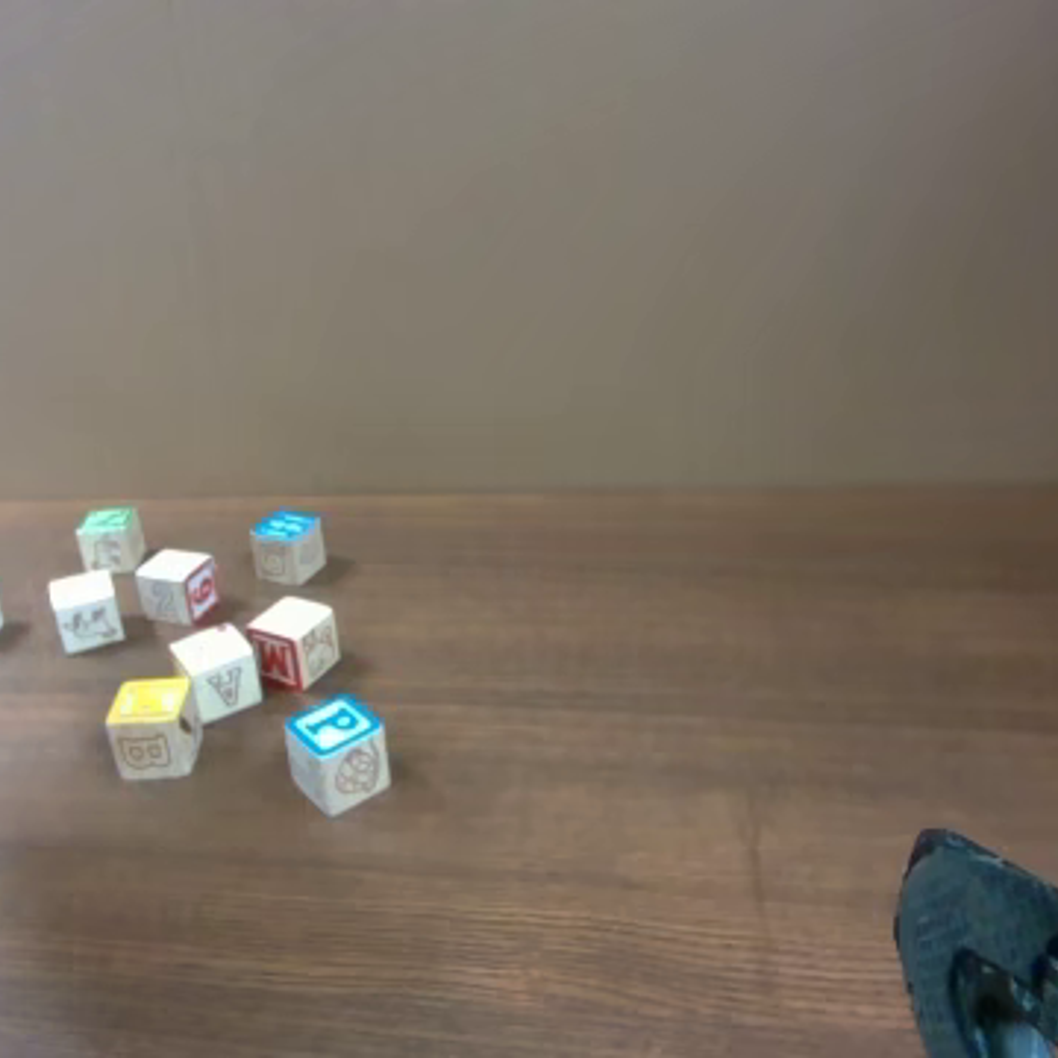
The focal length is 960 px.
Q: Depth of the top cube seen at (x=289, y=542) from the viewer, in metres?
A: ~0.528 metres
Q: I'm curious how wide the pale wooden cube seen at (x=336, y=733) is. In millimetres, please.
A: ~38 millimetres
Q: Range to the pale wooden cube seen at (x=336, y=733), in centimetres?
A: ~36.7 centimetres
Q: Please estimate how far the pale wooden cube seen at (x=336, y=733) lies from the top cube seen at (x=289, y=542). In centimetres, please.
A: ~18.1 centimetres
